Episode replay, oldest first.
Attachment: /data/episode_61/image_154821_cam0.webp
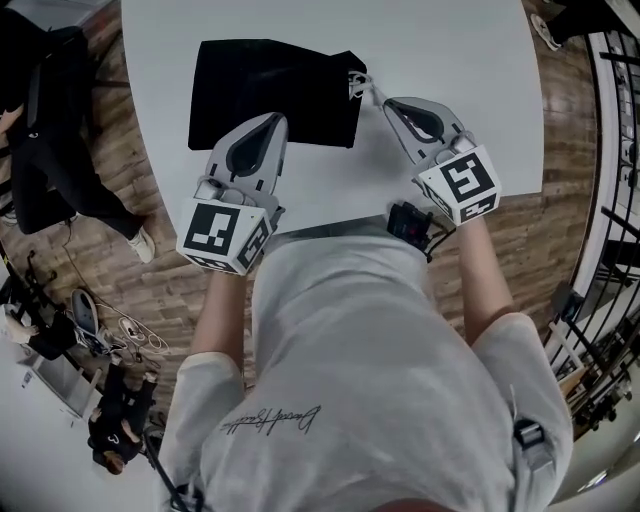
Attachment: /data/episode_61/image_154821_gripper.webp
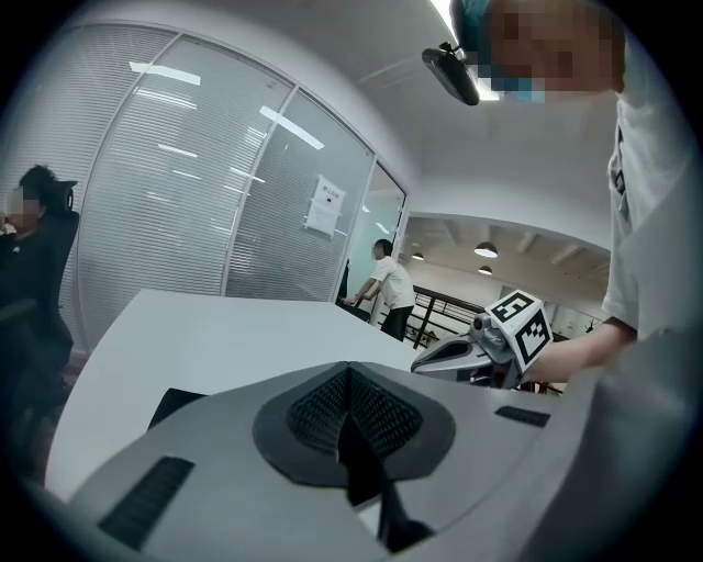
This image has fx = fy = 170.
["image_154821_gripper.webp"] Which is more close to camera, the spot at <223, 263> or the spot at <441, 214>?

spot at <223, 263>

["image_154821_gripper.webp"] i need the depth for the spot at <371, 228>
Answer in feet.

6.7

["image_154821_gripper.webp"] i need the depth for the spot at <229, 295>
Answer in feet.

3.5

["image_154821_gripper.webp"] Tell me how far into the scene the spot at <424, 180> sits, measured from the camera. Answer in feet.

8.0

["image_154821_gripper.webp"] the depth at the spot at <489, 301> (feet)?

11.9

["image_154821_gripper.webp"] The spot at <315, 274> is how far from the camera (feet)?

5.2

